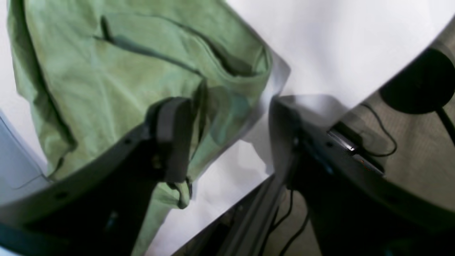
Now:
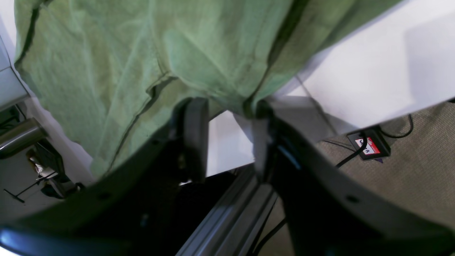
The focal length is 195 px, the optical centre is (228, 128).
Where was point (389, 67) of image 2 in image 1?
[226, 185]
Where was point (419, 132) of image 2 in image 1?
[405, 147]
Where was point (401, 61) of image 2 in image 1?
[228, 183]
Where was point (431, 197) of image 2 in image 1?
[449, 205]
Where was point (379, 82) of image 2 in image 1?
[227, 191]
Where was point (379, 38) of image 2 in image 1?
[216, 175]
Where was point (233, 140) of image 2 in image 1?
[189, 220]
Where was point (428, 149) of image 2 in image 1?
[421, 159]
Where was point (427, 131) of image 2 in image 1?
[412, 143]
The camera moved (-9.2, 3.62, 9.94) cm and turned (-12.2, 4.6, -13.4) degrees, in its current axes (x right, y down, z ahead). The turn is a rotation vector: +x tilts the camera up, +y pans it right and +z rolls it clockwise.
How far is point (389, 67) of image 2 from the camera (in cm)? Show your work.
Same point in image 1: (226, 185)
Lens distortion: small
With the camera's turn undone = (226, 185) rotated by (12.2, -4.6, 13.4) degrees = (203, 139)
Shift in x = 203 - 389 = -186 px
Pixels from centre = 203 - 228 = -25 px
Depth = (focal length * move right - pixels from centre * move ahead) / shift = (195 * (-9.2) - (-25) * 9.94) / (-186) = (-1794 - (-248.5)) / (-186) = -1545.5 / (-186) = 8.3 cm
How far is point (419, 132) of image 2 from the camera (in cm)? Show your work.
Same point in image 1: (405, 147)
Lens distortion: small
With the camera's turn undone = (405, 147) rotated by (12.2, -4.6, 13.4) degrees = (372, 141)
Shift in x = 372 - 419 = -47 px
Pixels from centre = 372 - 228 = 144 px
Depth = (focal length * move right - pixels from centre * move ahead) / shift = (195 * (-9.2) - 144 * 9.94) / (-47) = (-1794 - 1431.36) / (-47) = -3225.36 / (-47) = 68.6 cm
